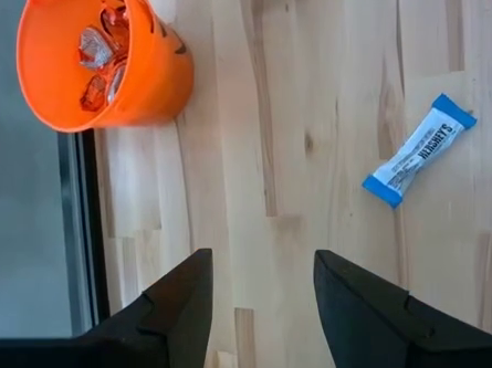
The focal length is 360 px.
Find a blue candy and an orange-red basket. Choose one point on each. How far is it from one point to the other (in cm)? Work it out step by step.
Blue candy: at (419, 149), depth ≈ 28.5 cm
Orange-red basket: at (105, 61), depth ≈ 34.5 cm
Gap across the image ≈ 28.9 cm
Depth gap = 34.5 - 28.5 = 6.0 cm
Distance = √(gap across the image² + depth gap²) = √(28.9² + 6.0²) = 29.5 cm
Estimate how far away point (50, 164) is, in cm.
177.0
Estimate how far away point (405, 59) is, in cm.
29.6
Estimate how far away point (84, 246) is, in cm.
46.2
